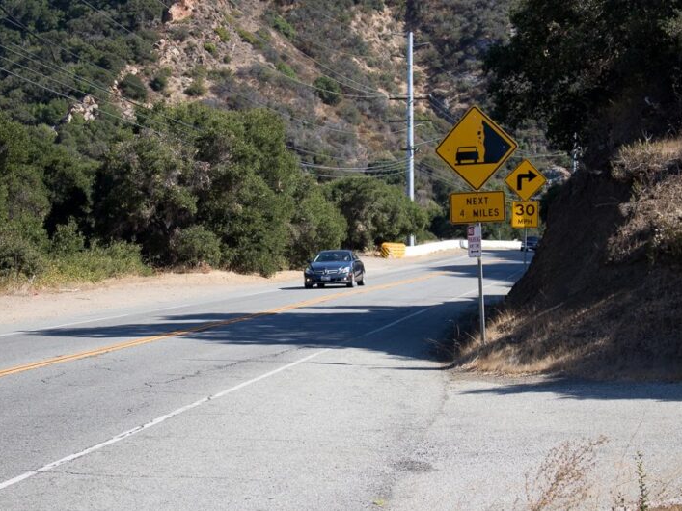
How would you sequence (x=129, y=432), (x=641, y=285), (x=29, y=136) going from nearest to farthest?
1. (x=129, y=432)
2. (x=641, y=285)
3. (x=29, y=136)

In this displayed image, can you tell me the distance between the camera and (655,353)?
11736mm

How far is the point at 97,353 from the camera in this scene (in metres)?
15.6

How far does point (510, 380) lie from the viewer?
12191 mm

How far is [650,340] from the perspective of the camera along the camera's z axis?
474 inches

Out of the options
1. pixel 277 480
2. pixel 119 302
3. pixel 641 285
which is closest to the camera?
pixel 277 480

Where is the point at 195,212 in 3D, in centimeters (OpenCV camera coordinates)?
(-713, -210, 4219)

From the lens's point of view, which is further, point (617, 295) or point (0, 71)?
point (0, 71)

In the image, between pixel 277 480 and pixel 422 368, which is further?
pixel 422 368

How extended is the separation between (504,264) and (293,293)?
27.9 meters

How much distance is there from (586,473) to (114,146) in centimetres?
3657

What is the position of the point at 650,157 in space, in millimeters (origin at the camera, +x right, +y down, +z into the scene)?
(5669, -1793, 15745)

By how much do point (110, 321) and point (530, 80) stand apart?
12633 millimetres

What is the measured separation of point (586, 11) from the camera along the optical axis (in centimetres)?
1955

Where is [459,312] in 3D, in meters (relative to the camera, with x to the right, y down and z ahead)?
(3.41, 1.65, 24.76)

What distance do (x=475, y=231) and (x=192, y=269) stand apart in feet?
99.8

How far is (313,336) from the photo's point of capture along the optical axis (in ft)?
61.6

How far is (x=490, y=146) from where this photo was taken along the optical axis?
1439 cm

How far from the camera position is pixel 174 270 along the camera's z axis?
140ft

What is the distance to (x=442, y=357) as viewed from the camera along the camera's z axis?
51.3 ft

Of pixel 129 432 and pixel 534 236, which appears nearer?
pixel 129 432

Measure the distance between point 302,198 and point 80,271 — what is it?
22.6 m

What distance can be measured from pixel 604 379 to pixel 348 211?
6298cm
